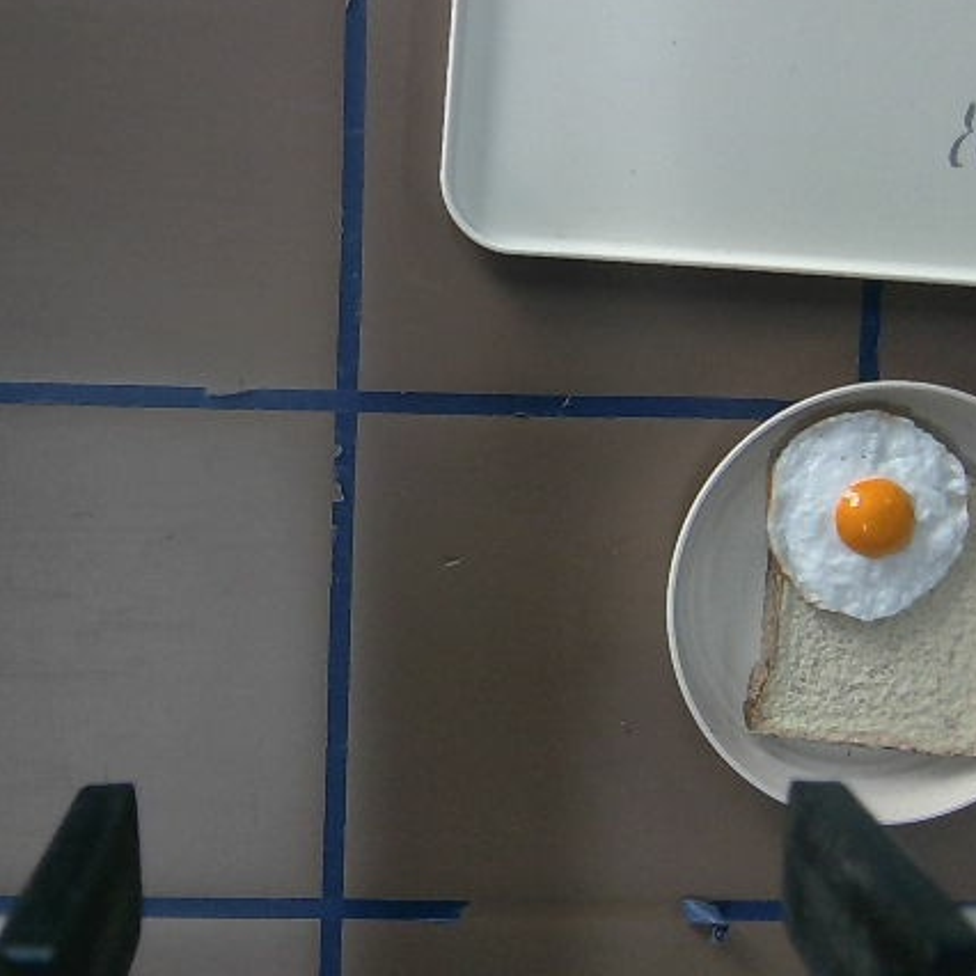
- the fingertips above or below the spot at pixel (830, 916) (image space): Above.
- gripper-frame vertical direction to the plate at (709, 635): Down.
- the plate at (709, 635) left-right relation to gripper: Right.
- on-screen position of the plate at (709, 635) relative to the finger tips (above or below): Above.
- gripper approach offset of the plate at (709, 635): 12 in.
